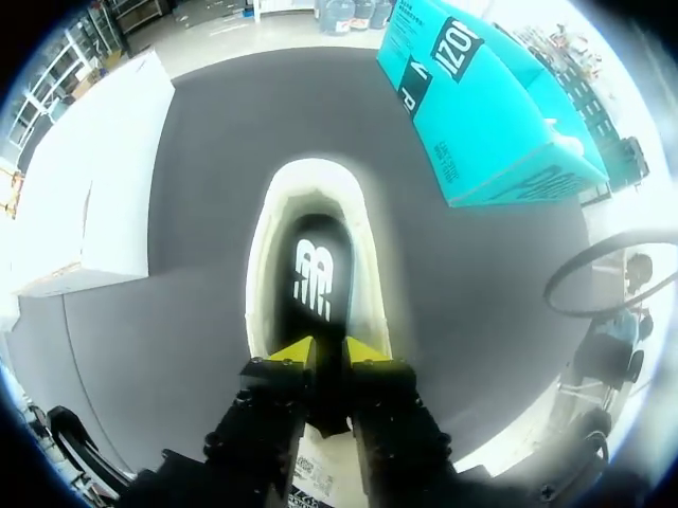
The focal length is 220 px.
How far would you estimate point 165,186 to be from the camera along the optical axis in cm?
19.5

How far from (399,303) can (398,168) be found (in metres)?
0.147

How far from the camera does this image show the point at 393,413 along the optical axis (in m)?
0.061

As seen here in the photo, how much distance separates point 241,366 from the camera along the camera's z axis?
183 mm

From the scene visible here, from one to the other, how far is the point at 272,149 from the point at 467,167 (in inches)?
7.96

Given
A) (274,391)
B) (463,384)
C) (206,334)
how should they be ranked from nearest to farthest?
(274,391) → (206,334) → (463,384)

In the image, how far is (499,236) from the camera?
0.789 ft

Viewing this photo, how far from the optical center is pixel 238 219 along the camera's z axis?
20.2cm

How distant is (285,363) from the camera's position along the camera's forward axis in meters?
0.082

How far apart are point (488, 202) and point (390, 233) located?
0.151m

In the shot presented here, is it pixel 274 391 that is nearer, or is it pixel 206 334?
pixel 274 391

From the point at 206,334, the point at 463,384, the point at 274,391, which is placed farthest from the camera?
the point at 463,384

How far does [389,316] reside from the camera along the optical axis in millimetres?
208

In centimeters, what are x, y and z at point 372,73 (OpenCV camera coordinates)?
(6.1, -27.6, 25.3)

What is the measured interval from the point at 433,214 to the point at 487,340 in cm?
17.6

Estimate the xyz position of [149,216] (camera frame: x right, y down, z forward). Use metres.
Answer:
(-0.206, -0.044, 0.188)

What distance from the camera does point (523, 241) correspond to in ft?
0.814

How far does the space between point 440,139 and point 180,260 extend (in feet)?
1.000

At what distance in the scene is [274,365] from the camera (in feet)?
0.262

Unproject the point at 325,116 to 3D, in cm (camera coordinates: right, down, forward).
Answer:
(-0.8, -16.5, 23.0)

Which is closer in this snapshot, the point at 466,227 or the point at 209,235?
the point at 209,235

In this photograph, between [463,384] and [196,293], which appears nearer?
[196,293]

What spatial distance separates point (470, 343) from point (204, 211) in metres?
0.332
